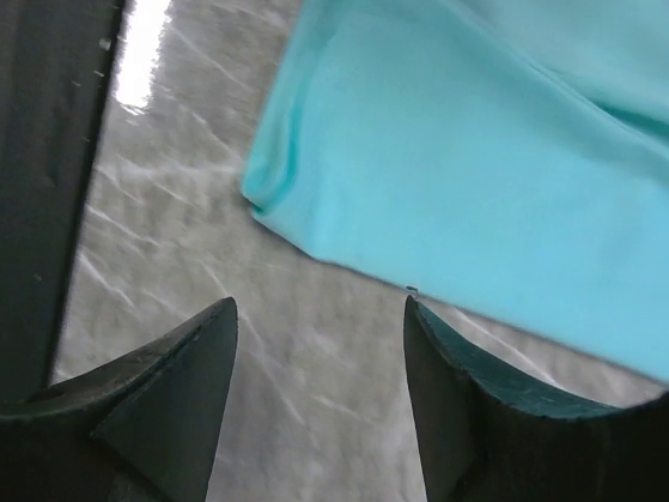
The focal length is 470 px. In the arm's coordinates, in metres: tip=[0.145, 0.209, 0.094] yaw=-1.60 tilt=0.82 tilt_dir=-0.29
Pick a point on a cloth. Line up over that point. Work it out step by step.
Cloth: pixel (481, 138)
Going straight down, the gripper lands at: (280, 275)
Offset right in the image ≈ 0.104 m
Offset up in the image ≈ 0.068 m
Image right, in the arm's axes = (cos(yaw), sin(yaw)) = (cos(-1.60), sin(-1.60)) = (-0.029, -1.000)
Image up, in the arm's axes = (-sin(yaw), cos(yaw)) = (1.000, -0.029)
Move = offset right · image right + offset up · image up = 0.104 · (-0.029, -1.000) + 0.068 · (1.000, -0.029) = (0.065, -0.106) m
New position = tip + move = (0.145, 0.209) + (0.065, -0.106) = (0.210, 0.103) m
Length of the move = √(0.065² + (-0.106)²) = 0.124 m
Already lined up (within 0.02 m)? 0.124 ≥ 0.02, so no
